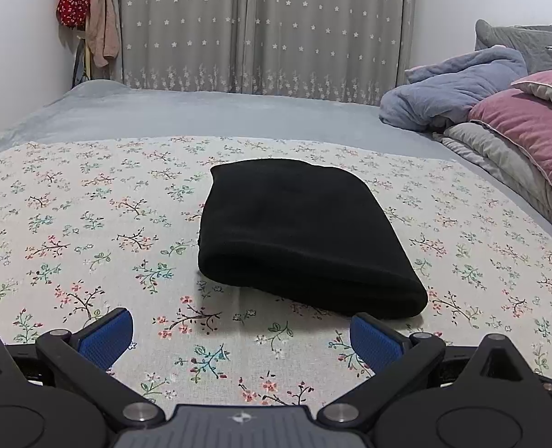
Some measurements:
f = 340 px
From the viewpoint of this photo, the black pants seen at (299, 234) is 0.305 m away.
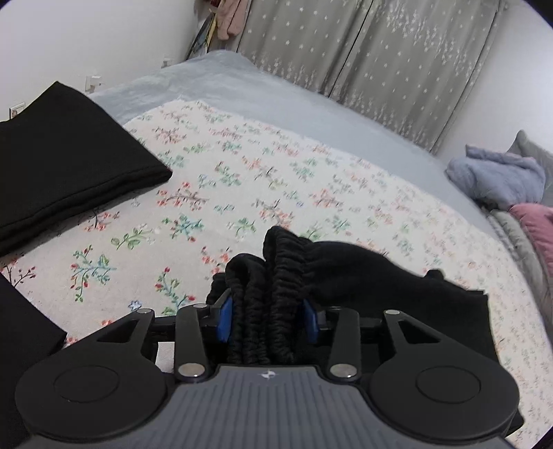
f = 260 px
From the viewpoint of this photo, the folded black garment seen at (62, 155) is 0.202 m away.
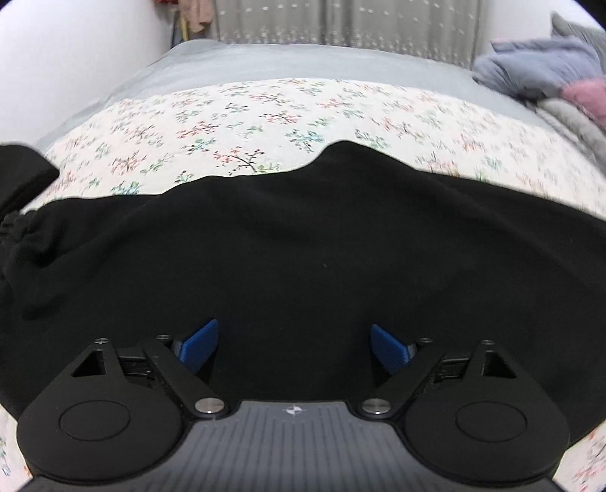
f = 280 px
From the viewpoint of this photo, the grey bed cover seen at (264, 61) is 0.657 m away.
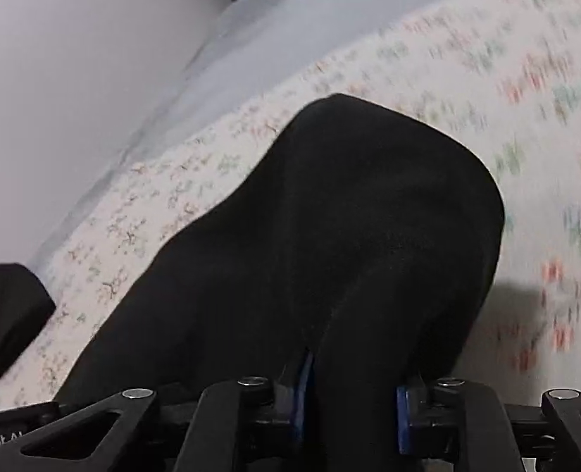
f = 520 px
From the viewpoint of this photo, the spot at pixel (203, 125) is 0.840 m away.
